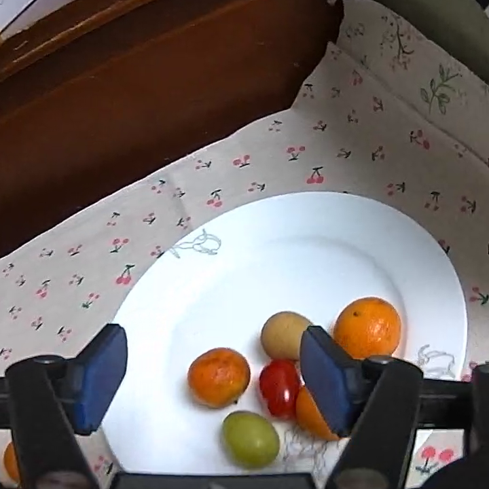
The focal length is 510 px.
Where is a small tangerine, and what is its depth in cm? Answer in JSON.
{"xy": [219, 377], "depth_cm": 23.6}
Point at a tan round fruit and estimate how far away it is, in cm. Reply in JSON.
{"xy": [284, 335], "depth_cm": 24.0}
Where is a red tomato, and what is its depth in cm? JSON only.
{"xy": [280, 389], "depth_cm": 22.5}
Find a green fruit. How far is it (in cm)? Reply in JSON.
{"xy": [250, 438], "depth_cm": 20.9}
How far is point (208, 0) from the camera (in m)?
0.369
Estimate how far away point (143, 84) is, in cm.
41.1
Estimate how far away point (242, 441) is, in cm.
21.0
